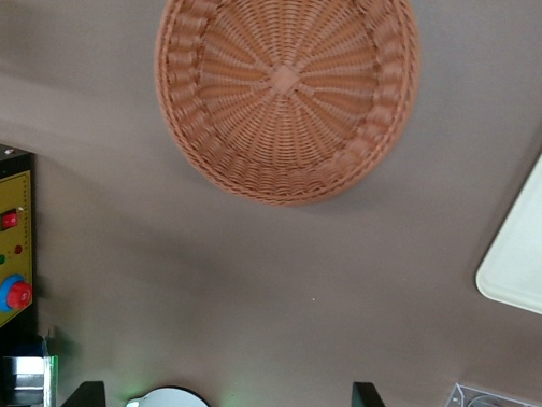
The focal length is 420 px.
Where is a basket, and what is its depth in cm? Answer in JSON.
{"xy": [287, 87], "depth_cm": 50.3}
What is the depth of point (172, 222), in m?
0.612
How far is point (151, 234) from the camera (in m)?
0.625
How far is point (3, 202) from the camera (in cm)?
55.8
